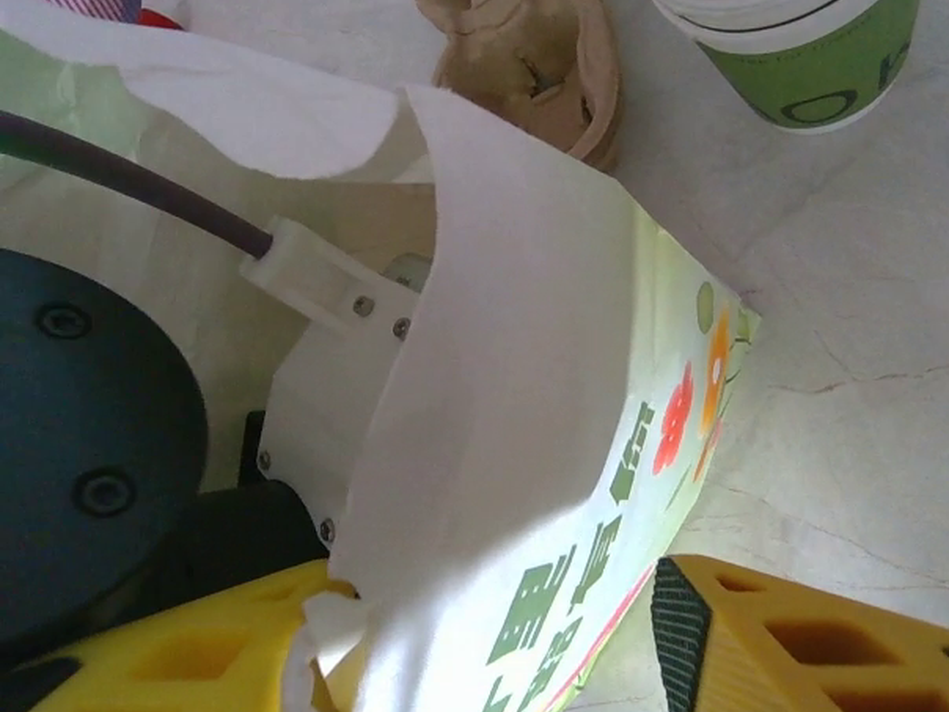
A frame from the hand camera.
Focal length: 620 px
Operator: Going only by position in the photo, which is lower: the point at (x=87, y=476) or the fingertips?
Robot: the fingertips
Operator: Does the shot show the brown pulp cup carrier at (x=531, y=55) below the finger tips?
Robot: no
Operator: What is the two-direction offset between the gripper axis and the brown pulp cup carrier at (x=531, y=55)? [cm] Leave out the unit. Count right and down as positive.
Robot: [1.6, -7.2]
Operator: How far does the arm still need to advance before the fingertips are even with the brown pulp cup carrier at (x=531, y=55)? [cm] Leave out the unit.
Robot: 29.3
